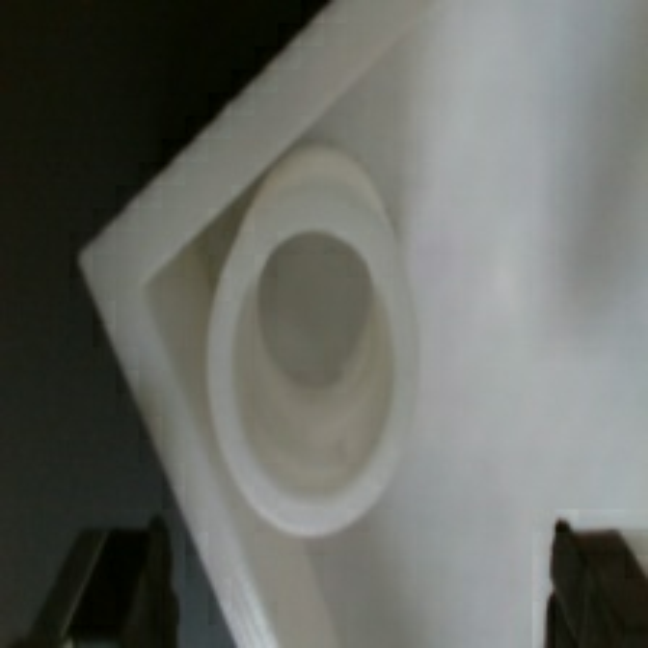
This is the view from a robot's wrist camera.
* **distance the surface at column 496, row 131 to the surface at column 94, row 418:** 9.6 centimetres.
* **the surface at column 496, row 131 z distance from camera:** 9.5 centimetres.
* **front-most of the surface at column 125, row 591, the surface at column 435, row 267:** The surface at column 125, row 591.
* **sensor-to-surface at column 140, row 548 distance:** 7.8 centimetres.
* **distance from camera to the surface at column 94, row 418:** 10.6 centimetres.
